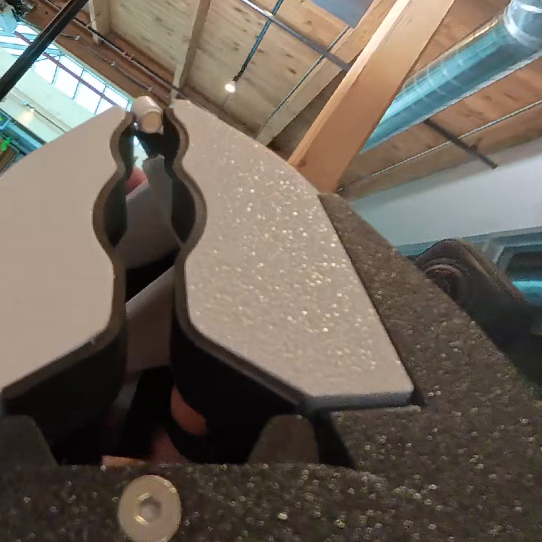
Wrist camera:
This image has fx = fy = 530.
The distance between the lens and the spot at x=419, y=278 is 87 mm.
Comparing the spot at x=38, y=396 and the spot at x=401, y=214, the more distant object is the spot at x=401, y=214.
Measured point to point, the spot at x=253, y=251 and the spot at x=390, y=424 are 30 mm apart.
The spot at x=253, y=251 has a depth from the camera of 86 mm.
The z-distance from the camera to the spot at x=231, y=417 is 79 mm.
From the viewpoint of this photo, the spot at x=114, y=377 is 78 mm away.
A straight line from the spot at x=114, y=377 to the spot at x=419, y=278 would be 47 mm long.
